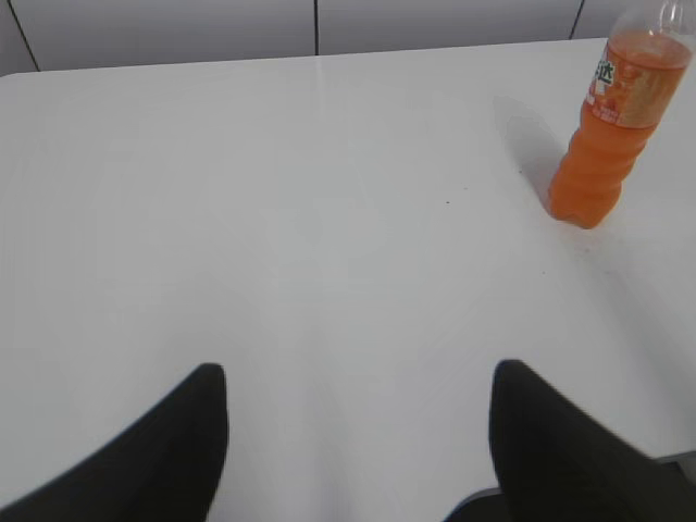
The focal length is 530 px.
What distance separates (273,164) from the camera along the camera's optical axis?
1.843 feet

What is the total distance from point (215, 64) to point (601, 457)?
712 mm

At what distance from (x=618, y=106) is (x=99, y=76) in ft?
1.968

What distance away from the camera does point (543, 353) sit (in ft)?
1.326

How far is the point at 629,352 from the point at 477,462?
15.0 centimetres

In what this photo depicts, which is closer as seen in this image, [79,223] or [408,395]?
[408,395]

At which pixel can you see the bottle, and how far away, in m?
(614, 140), 0.443 m

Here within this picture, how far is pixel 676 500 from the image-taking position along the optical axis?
68 millimetres

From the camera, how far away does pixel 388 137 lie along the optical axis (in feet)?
1.943

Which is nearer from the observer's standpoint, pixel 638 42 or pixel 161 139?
pixel 638 42

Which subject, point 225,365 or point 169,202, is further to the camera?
point 169,202

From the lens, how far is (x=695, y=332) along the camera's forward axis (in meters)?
0.417

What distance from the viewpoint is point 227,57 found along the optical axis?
811mm

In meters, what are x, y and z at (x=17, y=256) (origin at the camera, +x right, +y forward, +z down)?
(-0.293, 0.480, 0.011)

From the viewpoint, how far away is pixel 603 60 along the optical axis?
0.427 meters

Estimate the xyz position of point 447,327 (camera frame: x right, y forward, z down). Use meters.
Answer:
(0.078, 0.421, 0.067)

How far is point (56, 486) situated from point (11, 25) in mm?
895

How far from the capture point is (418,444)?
1.176 ft
